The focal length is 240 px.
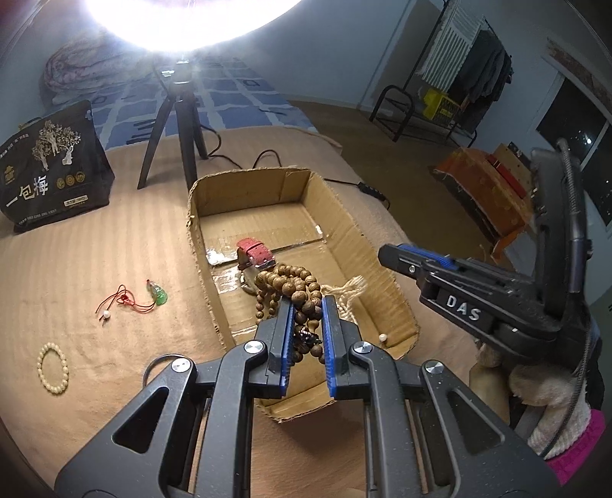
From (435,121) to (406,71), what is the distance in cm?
54.9

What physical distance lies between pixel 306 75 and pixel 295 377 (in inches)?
72.16

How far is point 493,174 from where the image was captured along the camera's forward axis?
3.719 ft

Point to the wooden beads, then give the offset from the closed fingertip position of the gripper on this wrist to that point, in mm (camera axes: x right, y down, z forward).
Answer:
[289, 286], offset (-8, -13, -16)

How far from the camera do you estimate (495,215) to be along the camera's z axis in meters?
1.107

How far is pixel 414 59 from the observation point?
1.506 meters

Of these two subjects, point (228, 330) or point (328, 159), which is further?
point (328, 159)

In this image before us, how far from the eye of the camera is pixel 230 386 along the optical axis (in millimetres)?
57

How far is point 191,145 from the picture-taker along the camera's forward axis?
0.834ft

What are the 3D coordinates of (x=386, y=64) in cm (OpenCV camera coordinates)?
(68.1, -150.9, 152.0)

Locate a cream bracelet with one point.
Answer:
[52,367]

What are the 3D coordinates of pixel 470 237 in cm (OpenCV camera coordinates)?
(93.5, -2.1, 111.3)

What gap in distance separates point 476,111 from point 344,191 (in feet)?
7.464

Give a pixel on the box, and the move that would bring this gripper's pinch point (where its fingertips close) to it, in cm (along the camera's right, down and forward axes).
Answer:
(344, 230), offset (4.7, -4.9, 16.0)

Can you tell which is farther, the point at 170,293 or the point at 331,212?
the point at 331,212

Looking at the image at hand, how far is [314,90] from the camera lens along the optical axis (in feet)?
5.148

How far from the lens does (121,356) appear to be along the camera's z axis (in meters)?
0.160

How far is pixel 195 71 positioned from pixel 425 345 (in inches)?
45.89

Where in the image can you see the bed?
(96,268)

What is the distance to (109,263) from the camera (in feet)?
0.693

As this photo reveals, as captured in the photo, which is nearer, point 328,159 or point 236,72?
point 328,159
